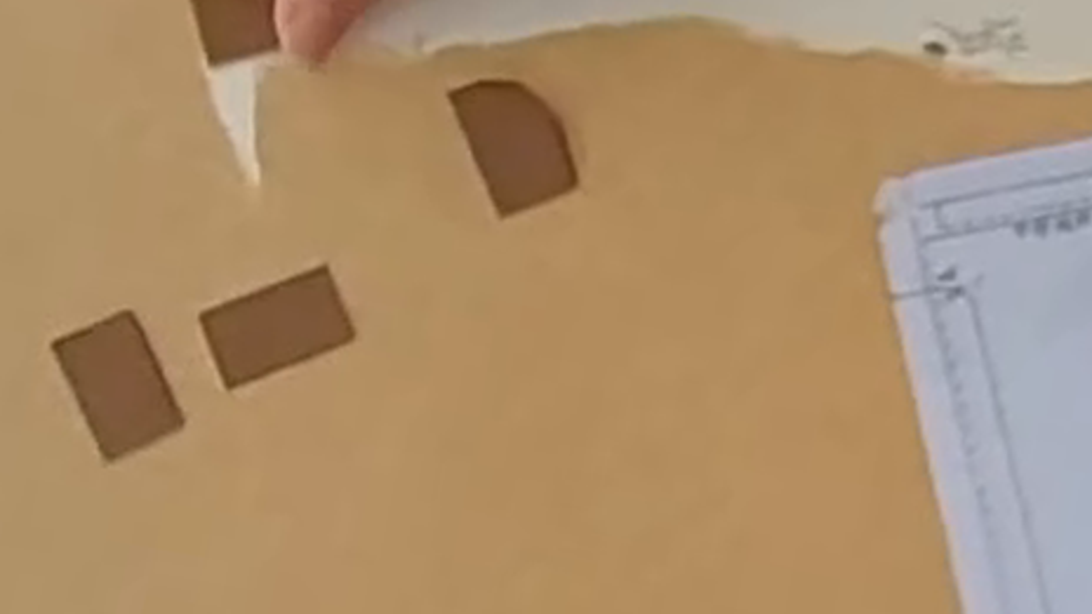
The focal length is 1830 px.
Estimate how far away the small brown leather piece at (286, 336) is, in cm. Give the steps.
Endpoints: (208, 355), (346, 302)
Actual span ≈ 3.5 cm
Span in pixels = sqrt((346 - 208)^2 + (355 - 302)^2) = 148 px
Depth = focal length * actual span / span in pixels = 1830 * 3.5 / 148 = 43.3 cm
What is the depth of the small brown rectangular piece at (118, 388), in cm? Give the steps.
Endpoints: (90, 324), (148, 450)
Actual span ≈ 3.3 cm
Span in pixels = sqrt((148 - 90)^2 + (450 - 324)^2) = 139 px
Depth = focal length * actual span / span in pixels = 1830 * 3.3 / 139 = 43.4 cm
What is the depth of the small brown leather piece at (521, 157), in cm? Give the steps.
Endpoints: (490, 77), (543, 208)
Actual span ≈ 3.4 cm
Span in pixels = sqrt((543 - 490)^2 + (208 - 77)^2) = 141 px
Depth = focal length * actual span / span in pixels = 1830 * 3.4 / 141 = 44.1 cm
